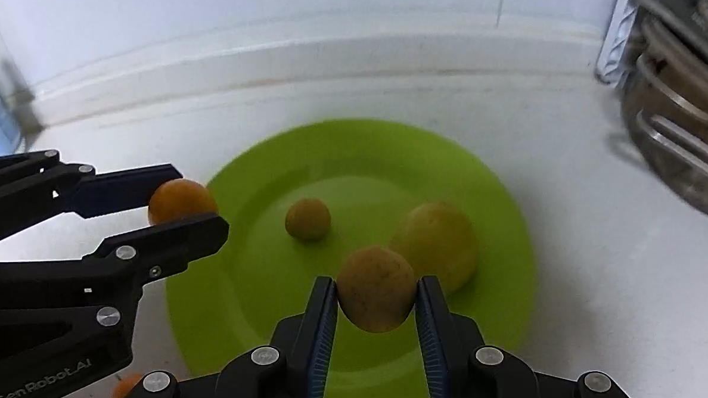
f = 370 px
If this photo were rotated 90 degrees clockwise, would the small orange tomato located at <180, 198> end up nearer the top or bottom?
Top.
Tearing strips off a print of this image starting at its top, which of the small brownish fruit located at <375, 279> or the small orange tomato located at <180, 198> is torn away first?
The small orange tomato.
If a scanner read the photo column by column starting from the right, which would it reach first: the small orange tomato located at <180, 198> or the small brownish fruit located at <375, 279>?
The small brownish fruit.
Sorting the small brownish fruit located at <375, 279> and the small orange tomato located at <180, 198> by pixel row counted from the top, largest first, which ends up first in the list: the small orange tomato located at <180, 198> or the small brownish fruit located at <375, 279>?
The small brownish fruit.
